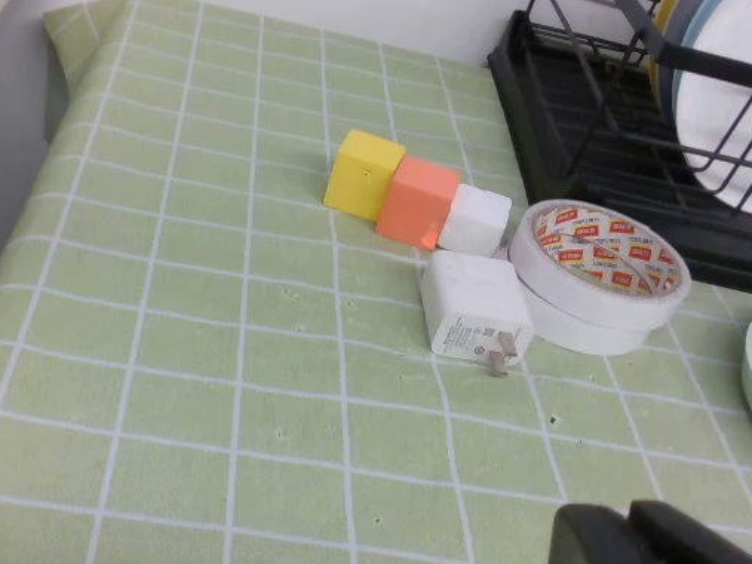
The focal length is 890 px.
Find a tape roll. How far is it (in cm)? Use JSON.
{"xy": [598, 264], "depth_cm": 52.8}
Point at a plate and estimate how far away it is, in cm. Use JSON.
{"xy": [708, 104], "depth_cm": 57.5}
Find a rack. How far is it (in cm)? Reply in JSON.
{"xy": [565, 123], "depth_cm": 65.5}
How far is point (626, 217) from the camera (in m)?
0.519
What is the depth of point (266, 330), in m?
0.436
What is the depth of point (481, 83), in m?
0.735
